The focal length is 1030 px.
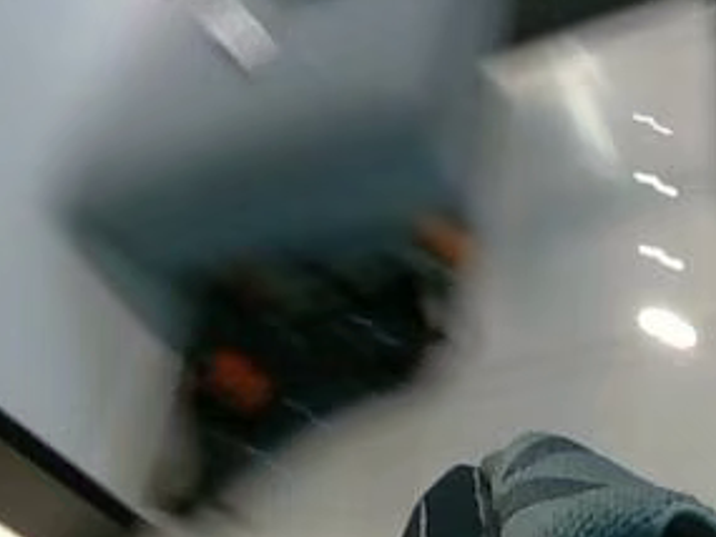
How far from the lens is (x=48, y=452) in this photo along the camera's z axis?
1.118 m

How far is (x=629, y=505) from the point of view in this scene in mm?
82

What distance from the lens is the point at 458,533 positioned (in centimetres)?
8.7

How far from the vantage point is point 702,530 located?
0.281ft
